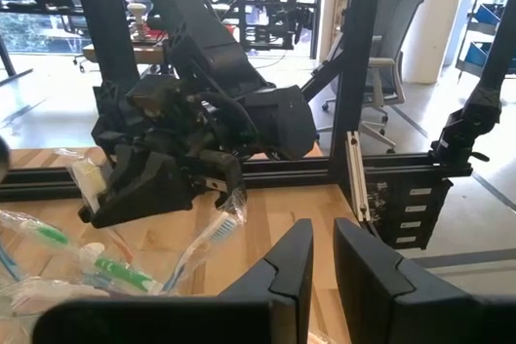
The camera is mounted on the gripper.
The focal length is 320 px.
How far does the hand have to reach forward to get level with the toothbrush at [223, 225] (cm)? 12.4
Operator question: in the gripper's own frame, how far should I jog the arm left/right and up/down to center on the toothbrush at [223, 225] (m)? left by 0.068; down by 0.070
